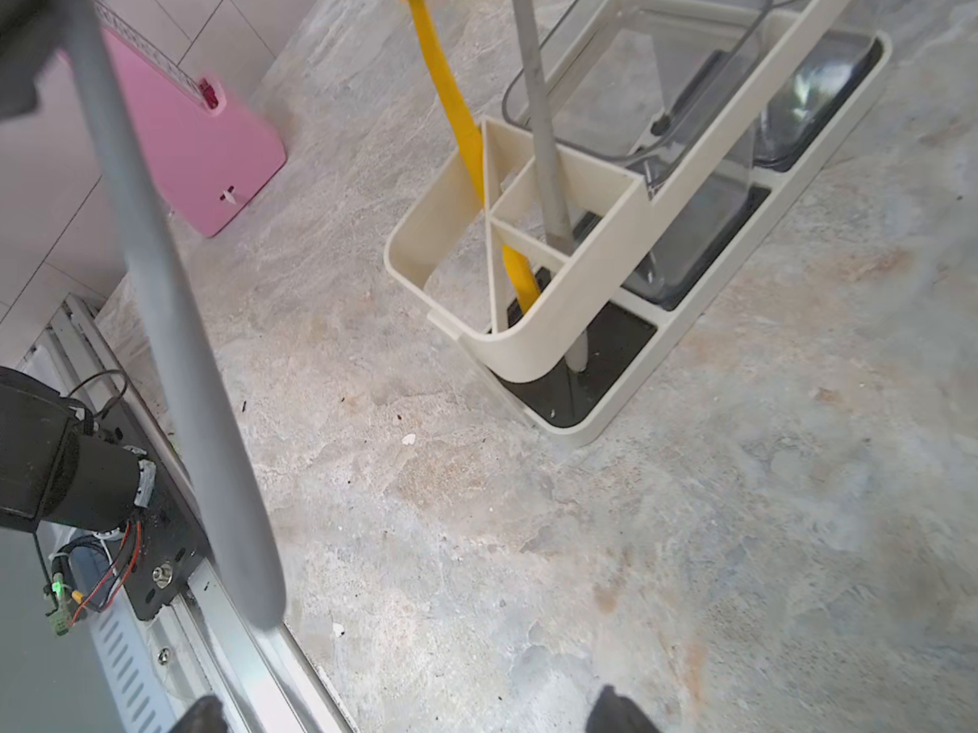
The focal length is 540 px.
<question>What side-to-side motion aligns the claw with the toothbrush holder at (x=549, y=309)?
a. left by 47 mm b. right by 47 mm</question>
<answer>b</answer>
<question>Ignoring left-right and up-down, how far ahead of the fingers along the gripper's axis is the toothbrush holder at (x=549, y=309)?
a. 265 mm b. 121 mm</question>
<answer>b</answer>
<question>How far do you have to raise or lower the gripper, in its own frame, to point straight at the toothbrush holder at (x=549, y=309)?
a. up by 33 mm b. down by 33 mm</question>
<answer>a</answer>
